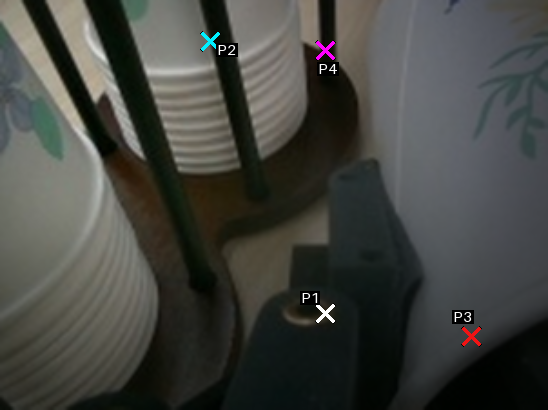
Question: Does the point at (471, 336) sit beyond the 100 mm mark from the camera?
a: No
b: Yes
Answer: a

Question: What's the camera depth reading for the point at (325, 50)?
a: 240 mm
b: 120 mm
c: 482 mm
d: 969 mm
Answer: a

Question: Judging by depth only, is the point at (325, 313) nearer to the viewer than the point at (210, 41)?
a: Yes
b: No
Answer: a

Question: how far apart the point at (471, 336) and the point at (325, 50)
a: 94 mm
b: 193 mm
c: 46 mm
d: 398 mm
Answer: b

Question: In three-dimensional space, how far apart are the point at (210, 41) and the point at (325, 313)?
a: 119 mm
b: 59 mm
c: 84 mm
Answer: a

